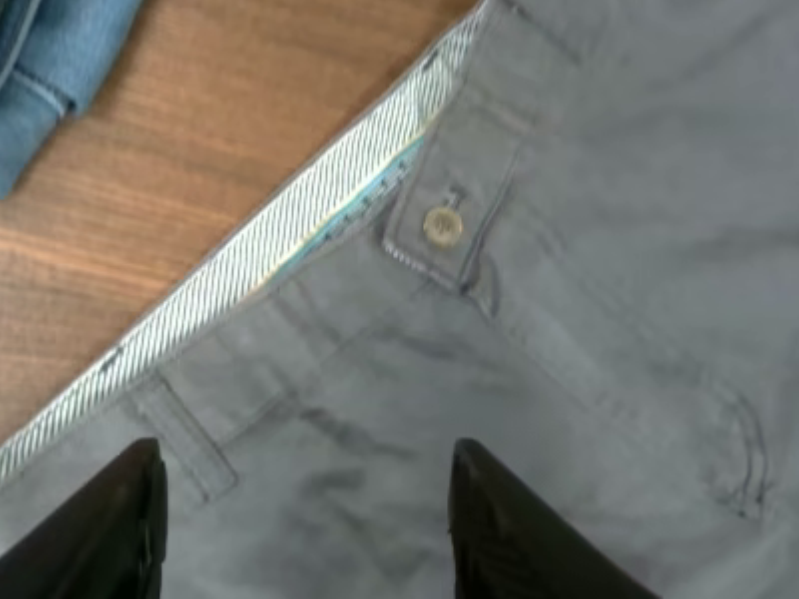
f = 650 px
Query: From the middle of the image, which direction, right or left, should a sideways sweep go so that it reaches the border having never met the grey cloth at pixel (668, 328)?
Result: left
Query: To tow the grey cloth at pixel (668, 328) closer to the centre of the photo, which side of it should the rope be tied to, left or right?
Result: left
